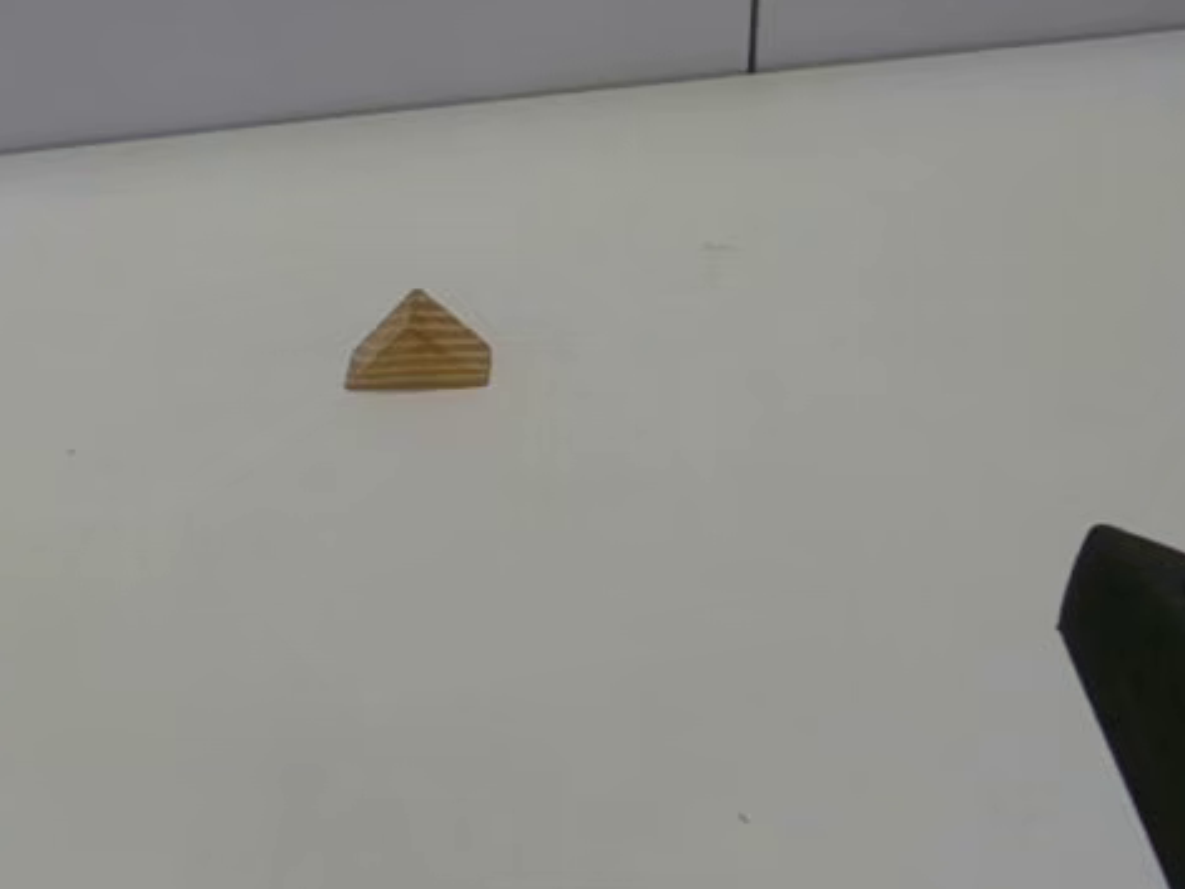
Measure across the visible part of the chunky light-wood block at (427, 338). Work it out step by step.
Real size ≈ 4.0 cm
Opposite edges: (361, 341), (481, 337)
Size in the image = √((481 - 361)² + (341 - 337)²) = 120 px
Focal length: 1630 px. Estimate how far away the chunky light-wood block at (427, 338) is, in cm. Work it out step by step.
Distance from the camera = focal length × real size / size in the image = 1630 × 4.0 / 120 = 54.3 cm
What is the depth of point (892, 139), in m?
0.641
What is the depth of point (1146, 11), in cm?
68.8
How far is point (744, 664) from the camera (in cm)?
42.6
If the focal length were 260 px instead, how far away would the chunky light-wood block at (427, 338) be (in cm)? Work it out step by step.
Distance from the camera = focal length × real size / size in the image = 260 × 4.0 / 120 = 8.7 cm
